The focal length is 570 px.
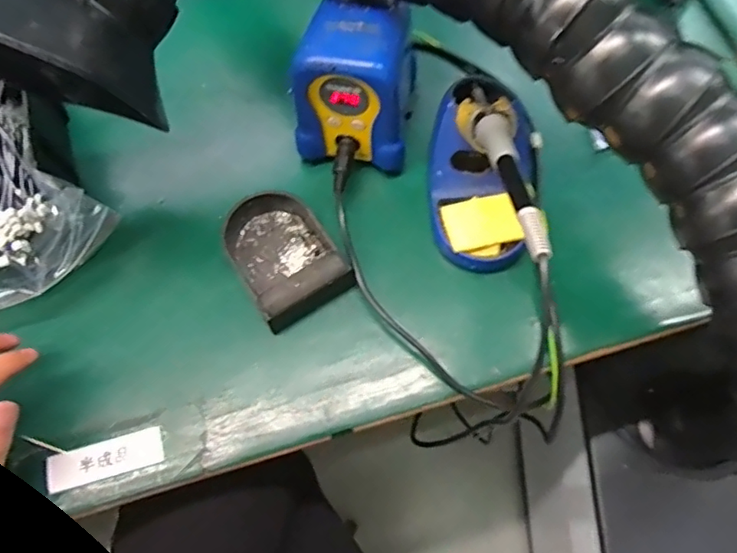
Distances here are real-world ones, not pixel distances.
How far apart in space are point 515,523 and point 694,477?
1.587 ft

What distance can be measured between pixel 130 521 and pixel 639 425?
1.852ft

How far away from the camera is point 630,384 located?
28.05 inches

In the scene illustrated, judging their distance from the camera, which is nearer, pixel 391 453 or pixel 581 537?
pixel 581 537

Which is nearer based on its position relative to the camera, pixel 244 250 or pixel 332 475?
pixel 244 250

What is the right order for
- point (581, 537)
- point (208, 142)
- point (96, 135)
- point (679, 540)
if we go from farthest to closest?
1. point (581, 537)
2. point (679, 540)
3. point (208, 142)
4. point (96, 135)

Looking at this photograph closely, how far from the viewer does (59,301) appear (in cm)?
46.1

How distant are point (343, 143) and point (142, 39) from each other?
0.173 metres

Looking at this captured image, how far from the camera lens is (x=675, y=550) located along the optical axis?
0.648 meters

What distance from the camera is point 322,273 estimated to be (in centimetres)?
42.0

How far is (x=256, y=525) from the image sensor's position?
48.0 cm

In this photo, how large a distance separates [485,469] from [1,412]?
910 mm

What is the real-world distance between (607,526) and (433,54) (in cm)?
55.3

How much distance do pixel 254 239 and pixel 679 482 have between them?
56.8 centimetres

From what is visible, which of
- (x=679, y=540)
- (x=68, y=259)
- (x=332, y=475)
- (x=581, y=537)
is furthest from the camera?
(x=332, y=475)

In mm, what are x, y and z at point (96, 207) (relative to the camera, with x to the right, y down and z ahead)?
(-208, -53, 435)

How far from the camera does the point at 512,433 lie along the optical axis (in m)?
1.074

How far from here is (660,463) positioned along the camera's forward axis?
669mm

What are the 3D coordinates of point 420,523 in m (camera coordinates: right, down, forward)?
(0.102, 0.480, 1.101)

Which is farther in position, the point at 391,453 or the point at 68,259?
the point at 391,453

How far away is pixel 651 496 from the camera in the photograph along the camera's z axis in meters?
0.665

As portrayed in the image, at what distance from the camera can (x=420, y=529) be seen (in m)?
1.102

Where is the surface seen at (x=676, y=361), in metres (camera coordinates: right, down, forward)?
(0.373, 0.103, 0.686)
